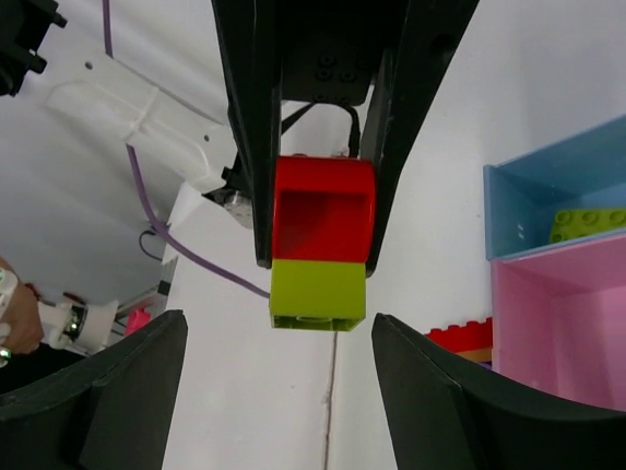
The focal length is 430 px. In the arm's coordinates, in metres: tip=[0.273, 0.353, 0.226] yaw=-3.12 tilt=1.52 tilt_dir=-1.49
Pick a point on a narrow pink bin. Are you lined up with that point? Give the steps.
Narrow pink bin: at (558, 300)
Going straight down, the gripper lands at: (294, 331)
Error right in the image ≈ 0.034 m
Error up in the image ≈ 0.083 m
Image right, in the arm's axes = (cos(yaw), sin(yaw)) = (cos(-3.12), sin(-3.12)) = (-1.000, -0.022)
Image up, in the arm's axes = (-sin(yaw), cos(yaw)) = (0.022, -1.000)
Move = error right * image right + error up * image up = 0.034 * (-1.000, -0.022) + 0.083 * (0.022, -1.000) = (-0.032, -0.084) m
New position = tip + move = (0.273, 0.353) + (-0.032, -0.084) = (0.241, 0.269) m
Length of the move = sqrt((-0.032)^2 + (-0.084)^2) = 0.090 m
Lined up (within 0.02 m)? 0.090 >= 0.02, so no
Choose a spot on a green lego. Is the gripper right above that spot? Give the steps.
Green lego: at (316, 294)
Going straight down, the gripper lands at: (294, 331)
Error right in the image ≈ 0.017 m
Error up in the image ≈ 0.005 m
Image right, in the arm's axes = (cos(yaw), sin(yaw)) = (cos(-3.12), sin(-3.12)) = (-1.000, -0.022)
Image up, in the arm's axes = (-sin(yaw), cos(yaw)) = (0.022, -1.000)
Move = error right * image right + error up * image up = 0.017 * (-1.000, -0.022) + 0.005 * (0.022, -1.000) = (-0.017, -0.005) m
New position = tip + move = (0.273, 0.353) + (-0.017, -0.005) = (0.256, 0.348) m
Length of the move = sqrt((-0.017)^2 + (-0.005)^2) = 0.018 m
Lined up (within 0.02 m)? 0.018 < 0.02, so yes
